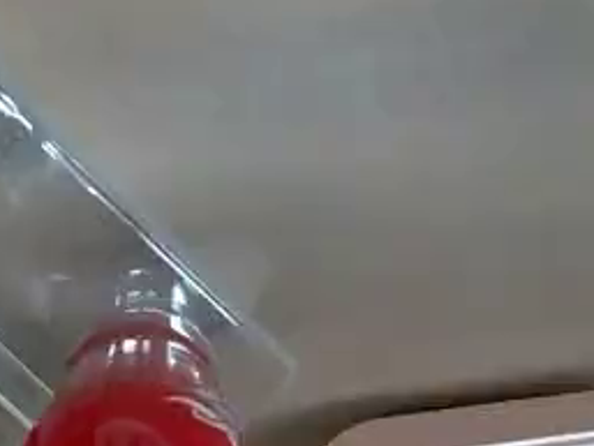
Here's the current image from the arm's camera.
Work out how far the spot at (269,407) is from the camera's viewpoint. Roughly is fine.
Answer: 45 centimetres
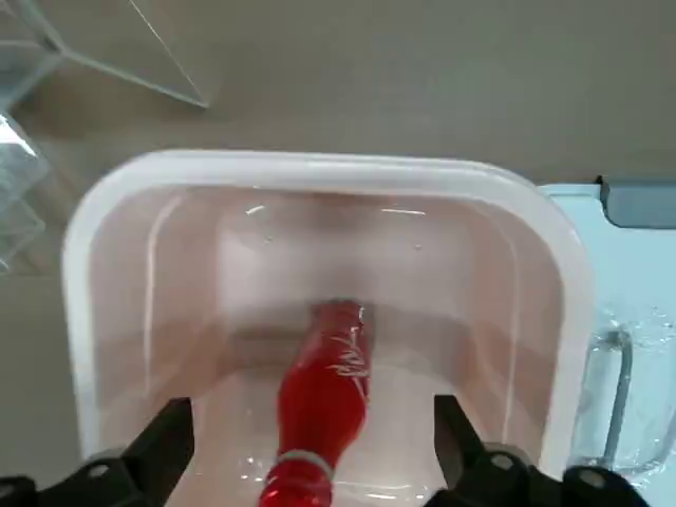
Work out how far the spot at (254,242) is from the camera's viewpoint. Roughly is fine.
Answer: 32 centimetres
